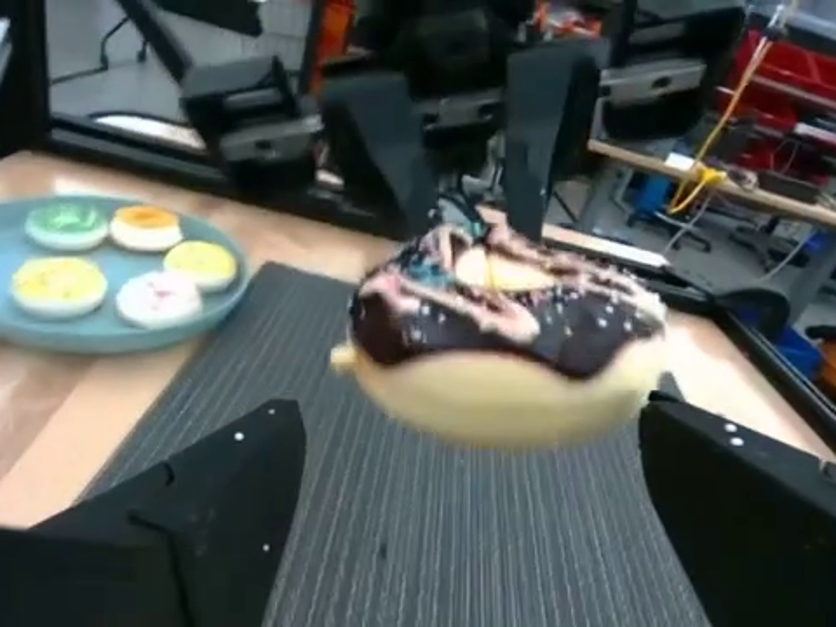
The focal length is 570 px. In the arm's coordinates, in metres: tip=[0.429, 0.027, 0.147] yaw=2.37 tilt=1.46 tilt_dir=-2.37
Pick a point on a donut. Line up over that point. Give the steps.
Donut: pixel (502, 350)
Going straight down, the gripper lands at: (471, 413)
Offset right in the image ≈ 0.001 m
Offset up in the image ≈ 0.001 m
Image right, in the arm's axes = (cos(yaw), sin(yaw)) = (cos(2.37), sin(2.37)) = (-0.717, 0.697)
Image up, in the arm's axes = (-sin(yaw), cos(yaw)) = (-0.697, -0.717)
Move = offset right × image right + offset up × image up = 0.001 × (-0.717, 0.697) + 0.001 × (-0.697, -0.717) = (-0.001, 0.000) m
Goal = tip + move = (0.429, 0.027) + (-0.001, 0.000) = (0.428, 0.027) m
Distance to move = √((-0.001)² + 0.000²) = 0.001 m
Lined up to begin with (within 0.02 m)? 0.001 < 0.02, so yes
